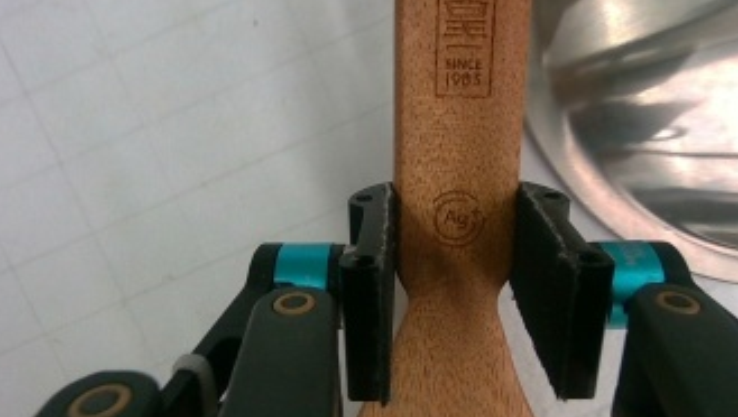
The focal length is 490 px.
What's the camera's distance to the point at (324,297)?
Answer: 6.7 cm
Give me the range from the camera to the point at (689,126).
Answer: 11.5 cm
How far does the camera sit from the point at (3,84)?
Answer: 13.1 cm
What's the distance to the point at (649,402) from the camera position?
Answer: 6.1 cm
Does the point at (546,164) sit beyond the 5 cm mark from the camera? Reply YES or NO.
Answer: YES
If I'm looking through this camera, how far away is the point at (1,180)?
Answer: 13.3 cm
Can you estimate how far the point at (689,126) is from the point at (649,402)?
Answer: 8.3 cm
